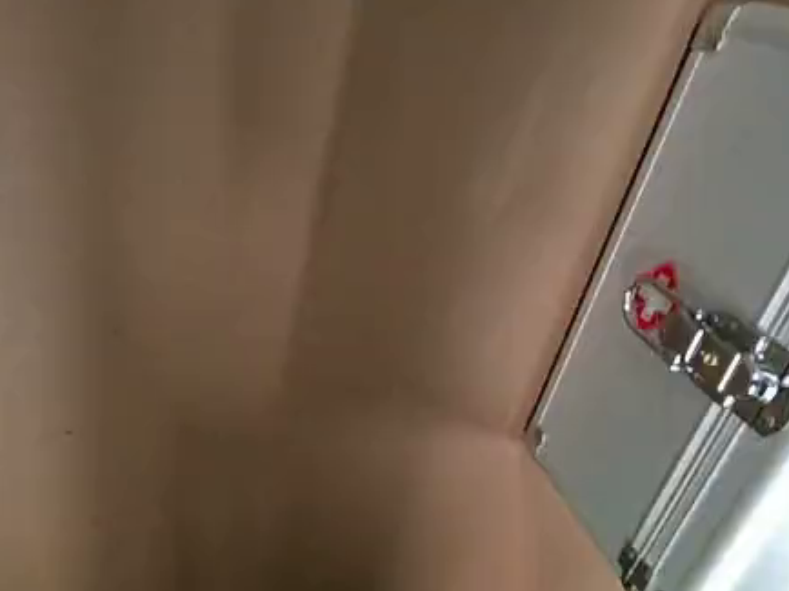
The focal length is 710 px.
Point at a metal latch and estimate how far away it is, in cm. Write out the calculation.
Location: (737, 364)
Edge pixels: (692, 378), (735, 318)
Apparent size = sqrt((735 - 692)^2 + (378 - 318)^2) = 74 px
True size: about 2.9 cm
Distance = focal length * true size / apparent size = 710 * 2.9 / 74 = 27.8 cm
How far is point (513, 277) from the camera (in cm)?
35.9
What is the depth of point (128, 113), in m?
0.261
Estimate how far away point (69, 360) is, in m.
0.309
